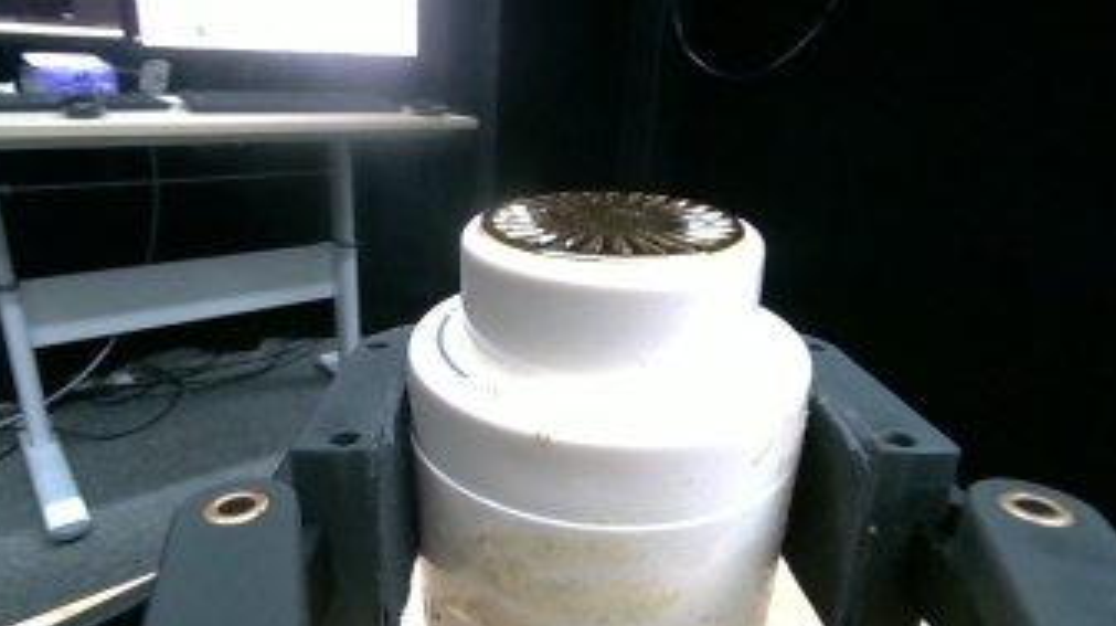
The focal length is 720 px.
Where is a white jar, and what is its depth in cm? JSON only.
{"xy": [610, 372], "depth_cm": 7.1}
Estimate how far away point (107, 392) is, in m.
1.916
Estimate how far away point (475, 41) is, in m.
1.483
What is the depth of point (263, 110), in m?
1.408
